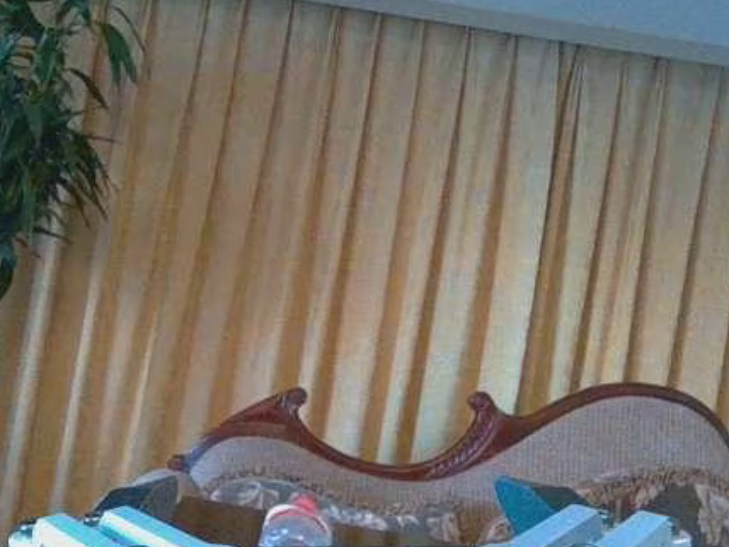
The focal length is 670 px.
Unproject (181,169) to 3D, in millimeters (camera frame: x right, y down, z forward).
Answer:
(-715, -404, 2605)

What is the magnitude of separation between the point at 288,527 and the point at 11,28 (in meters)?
2.039

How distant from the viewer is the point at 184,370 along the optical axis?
2.529 meters

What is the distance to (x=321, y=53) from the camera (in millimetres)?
2699

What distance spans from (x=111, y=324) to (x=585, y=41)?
83.38 inches

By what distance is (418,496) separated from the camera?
1.898 m

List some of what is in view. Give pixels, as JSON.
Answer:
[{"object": "bottle", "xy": [298, 520]}]

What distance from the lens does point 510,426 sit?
2.067 metres

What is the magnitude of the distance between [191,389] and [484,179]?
4.565 feet

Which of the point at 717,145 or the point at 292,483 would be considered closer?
the point at 292,483

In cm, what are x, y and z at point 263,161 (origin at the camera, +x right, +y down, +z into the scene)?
(-39.7, -43.5, 263.3)

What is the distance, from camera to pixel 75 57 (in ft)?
8.489

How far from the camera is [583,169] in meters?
2.740

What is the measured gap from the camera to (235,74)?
2663mm

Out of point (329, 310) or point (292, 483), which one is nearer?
point (292, 483)

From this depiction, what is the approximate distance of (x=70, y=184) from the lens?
7.191 ft

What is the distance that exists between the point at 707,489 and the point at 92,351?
6.839 ft
